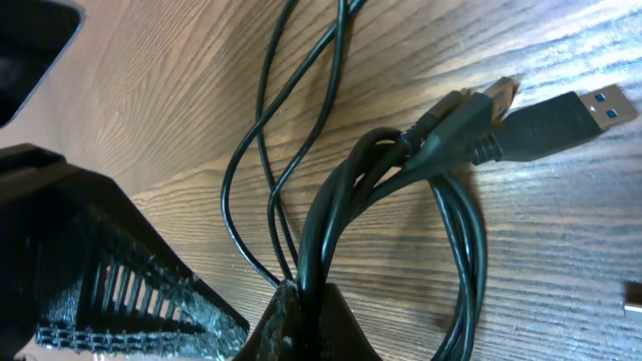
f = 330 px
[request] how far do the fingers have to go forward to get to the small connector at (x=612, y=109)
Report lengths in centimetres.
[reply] 3.0 cm.
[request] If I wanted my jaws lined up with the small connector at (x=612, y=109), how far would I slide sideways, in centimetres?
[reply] 9.2 cm to the right.
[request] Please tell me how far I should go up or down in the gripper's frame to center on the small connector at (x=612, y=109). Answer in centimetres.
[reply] 4.9 cm up.
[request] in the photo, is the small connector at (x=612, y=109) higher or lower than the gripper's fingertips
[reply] Higher.
